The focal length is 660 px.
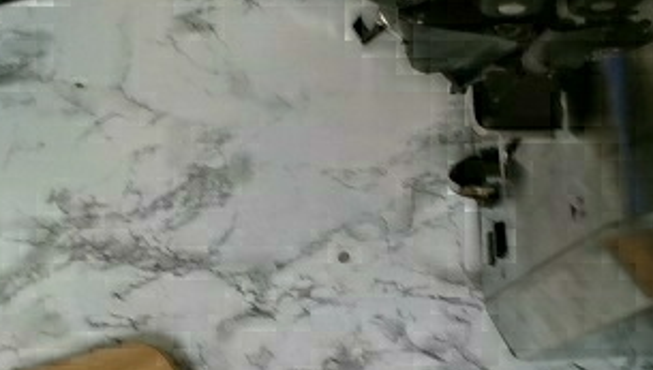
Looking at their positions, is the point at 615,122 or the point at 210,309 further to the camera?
the point at 210,309

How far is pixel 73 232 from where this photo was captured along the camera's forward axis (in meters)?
0.343

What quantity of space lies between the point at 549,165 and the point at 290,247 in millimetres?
161

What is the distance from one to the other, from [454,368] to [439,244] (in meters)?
0.062

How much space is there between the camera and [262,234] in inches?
13.39

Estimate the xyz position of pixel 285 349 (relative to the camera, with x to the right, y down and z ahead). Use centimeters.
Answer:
(-2.0, 8.0, 32.1)

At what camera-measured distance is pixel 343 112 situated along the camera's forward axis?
36.0cm

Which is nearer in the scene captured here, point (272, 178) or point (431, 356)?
point (431, 356)

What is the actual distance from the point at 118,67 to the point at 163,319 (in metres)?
0.142

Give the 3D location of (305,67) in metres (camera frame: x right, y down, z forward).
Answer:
(-0.012, -0.065, 0.369)

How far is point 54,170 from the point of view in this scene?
1.162 feet

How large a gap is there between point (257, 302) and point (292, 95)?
114 millimetres

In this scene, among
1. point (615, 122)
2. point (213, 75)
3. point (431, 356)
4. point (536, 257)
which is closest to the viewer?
point (615, 122)

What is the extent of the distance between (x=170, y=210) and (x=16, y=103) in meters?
0.105

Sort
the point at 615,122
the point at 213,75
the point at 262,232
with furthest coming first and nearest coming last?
the point at 213,75 > the point at 262,232 > the point at 615,122

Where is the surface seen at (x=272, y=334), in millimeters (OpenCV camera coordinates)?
(-26, 74, 324)

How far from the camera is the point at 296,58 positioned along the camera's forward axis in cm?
37.1

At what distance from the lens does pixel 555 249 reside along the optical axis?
0.211 meters

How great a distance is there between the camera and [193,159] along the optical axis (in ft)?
1.162

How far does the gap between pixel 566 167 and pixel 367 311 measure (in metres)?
0.155

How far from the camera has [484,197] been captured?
0.942 ft

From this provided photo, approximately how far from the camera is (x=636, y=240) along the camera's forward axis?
0.570 feet

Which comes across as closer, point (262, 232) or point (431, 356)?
point (431, 356)
